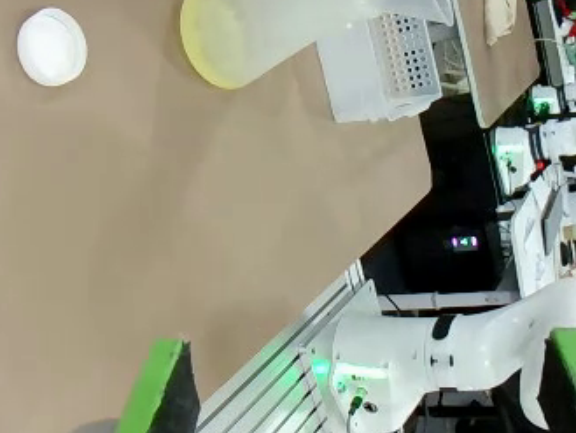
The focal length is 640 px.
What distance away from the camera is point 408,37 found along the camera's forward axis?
0.807 m

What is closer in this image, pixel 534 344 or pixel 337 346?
pixel 534 344

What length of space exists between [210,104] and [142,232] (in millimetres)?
147

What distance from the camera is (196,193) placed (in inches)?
21.23

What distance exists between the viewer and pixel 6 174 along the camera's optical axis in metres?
0.381

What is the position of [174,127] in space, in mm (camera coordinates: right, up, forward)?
(-96, 73, 520)

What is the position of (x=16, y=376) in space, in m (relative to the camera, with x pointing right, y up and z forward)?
(-0.174, -0.102, 0.372)

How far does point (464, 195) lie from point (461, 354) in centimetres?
130.2

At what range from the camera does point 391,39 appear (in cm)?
76.5

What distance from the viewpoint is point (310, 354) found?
35.37 inches

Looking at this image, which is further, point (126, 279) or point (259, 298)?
point (259, 298)

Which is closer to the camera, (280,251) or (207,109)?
(207,109)

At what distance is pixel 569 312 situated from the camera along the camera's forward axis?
0.777 metres

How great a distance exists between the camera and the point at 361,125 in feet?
2.664

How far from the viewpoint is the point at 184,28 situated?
0.533m

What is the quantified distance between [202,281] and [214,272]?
18mm

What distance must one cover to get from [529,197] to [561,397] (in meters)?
2.009
